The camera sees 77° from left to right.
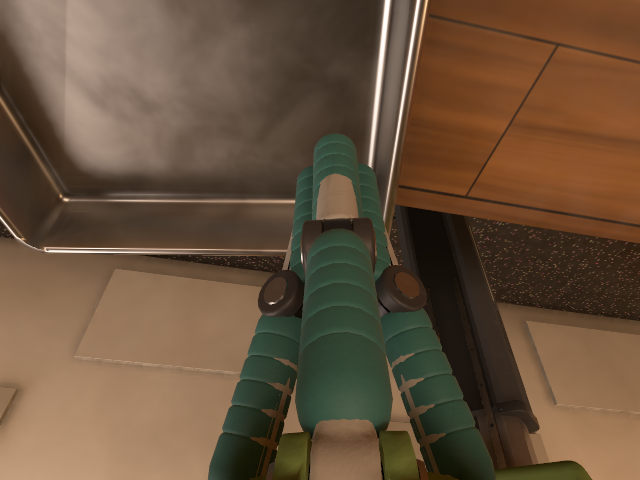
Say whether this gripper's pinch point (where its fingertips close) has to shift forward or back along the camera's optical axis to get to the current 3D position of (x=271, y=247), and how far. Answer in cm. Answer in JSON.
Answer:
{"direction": "forward", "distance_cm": 15.2}

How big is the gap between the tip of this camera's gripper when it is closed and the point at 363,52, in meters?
0.136

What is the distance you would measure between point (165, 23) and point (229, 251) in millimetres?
143

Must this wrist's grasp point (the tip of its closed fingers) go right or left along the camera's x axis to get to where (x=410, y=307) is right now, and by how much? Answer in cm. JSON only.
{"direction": "right", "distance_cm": 1.7}

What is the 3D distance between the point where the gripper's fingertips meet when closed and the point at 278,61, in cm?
13.9

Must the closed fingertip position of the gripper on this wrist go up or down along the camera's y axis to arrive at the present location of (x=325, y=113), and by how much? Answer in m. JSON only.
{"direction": "up", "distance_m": 0.065}

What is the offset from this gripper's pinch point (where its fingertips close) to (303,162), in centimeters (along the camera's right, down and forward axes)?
(-1.7, -3.9, 15.7)

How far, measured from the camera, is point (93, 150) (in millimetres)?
284

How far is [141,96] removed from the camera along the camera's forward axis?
25.3 centimetres

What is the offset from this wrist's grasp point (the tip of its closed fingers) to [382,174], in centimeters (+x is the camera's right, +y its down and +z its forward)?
(3.4, -2.4, 12.0)

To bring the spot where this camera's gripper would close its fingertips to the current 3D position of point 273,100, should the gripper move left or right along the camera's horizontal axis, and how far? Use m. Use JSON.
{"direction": "left", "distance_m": 0.035}

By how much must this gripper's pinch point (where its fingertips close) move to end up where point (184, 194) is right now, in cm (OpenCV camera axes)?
(-11.1, -1.8, 18.1)

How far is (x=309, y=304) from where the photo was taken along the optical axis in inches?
2.69

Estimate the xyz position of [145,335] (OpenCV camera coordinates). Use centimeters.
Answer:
(-63.1, 34.5, 145.1)

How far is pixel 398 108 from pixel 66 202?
267 millimetres

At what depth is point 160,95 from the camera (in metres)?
0.253

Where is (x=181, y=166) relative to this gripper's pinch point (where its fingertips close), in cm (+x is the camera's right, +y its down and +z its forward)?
(-10.7, -3.7, 16.2)

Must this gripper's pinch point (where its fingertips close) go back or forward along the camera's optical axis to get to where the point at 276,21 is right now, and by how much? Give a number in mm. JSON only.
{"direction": "forward", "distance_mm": 88}

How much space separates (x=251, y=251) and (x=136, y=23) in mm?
151

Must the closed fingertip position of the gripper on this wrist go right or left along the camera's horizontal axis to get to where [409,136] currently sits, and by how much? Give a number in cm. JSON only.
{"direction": "right", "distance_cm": 5.7}
